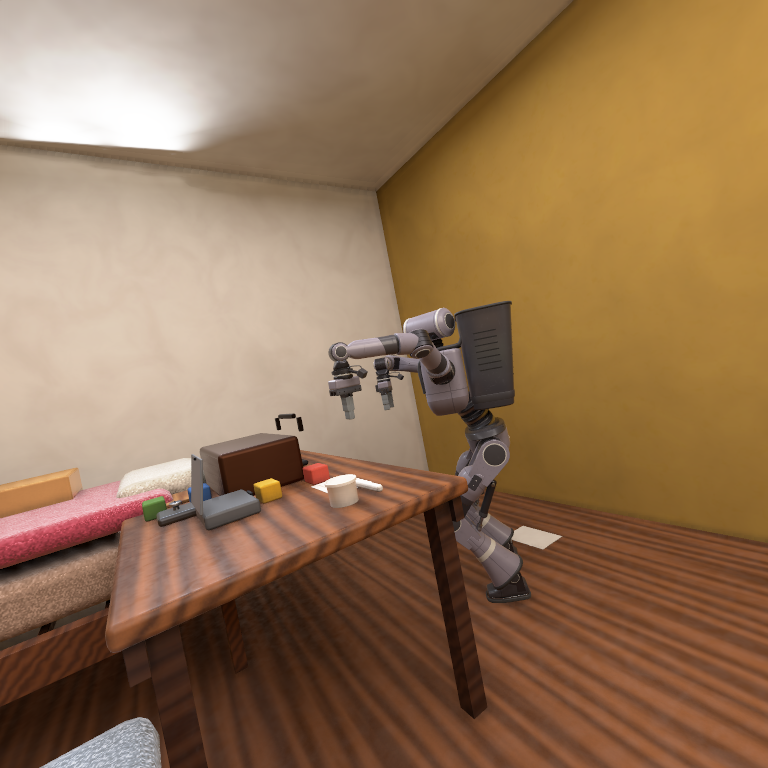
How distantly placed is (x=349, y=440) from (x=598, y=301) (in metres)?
2.102

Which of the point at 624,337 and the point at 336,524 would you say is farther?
the point at 624,337

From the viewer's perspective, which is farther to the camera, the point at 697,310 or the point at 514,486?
the point at 514,486

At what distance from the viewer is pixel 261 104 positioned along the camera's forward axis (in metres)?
2.306

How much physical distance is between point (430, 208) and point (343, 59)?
122.4 centimetres

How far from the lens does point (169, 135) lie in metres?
2.416

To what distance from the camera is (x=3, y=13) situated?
61.51 inches

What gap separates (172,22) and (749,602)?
3345mm

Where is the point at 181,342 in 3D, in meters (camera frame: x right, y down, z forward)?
(-1.399, -0.287, 2.655)

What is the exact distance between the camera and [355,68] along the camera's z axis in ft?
7.130

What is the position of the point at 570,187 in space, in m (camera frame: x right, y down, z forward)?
(1.056, -1.112, 2.175)

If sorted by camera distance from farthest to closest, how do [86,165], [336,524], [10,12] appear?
[86,165], [10,12], [336,524]

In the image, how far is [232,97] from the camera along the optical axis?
2212mm

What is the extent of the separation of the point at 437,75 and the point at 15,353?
2972 mm

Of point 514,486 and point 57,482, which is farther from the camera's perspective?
point 514,486

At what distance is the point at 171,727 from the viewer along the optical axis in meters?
0.746

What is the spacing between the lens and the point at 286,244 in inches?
123.19

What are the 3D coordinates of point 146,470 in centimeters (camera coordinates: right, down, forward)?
(-119.2, 43.4, 192.8)

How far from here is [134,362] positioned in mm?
2497

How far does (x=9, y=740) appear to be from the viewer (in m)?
1.419

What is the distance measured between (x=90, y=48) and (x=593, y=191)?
2557 mm

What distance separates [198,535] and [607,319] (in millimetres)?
2196

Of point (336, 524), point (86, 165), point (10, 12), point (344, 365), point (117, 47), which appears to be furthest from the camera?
point (86, 165)
